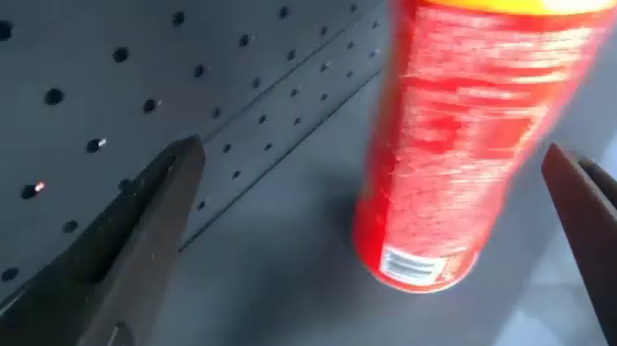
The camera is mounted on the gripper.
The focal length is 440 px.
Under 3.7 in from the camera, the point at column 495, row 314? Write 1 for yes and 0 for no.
0
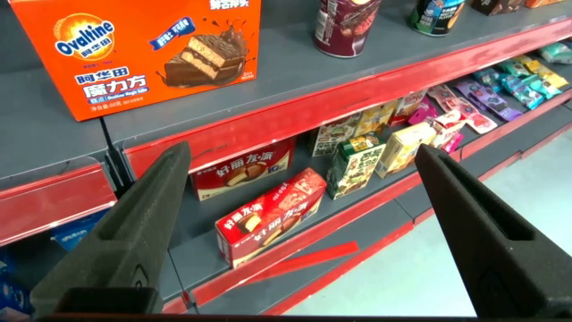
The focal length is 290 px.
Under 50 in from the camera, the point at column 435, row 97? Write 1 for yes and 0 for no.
1
